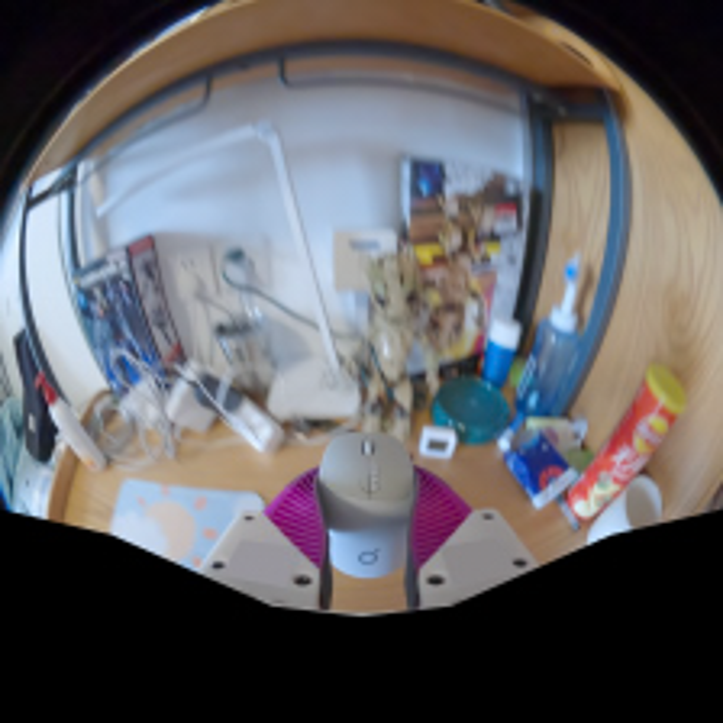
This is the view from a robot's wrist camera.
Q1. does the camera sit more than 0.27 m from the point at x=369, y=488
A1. no

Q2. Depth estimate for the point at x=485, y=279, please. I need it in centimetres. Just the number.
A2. 38.2

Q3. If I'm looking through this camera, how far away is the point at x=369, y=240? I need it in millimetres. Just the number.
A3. 360

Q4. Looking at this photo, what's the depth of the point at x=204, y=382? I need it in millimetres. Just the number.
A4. 334

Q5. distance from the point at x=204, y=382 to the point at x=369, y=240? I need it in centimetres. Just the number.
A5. 29.2

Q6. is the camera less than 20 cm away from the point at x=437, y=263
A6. no

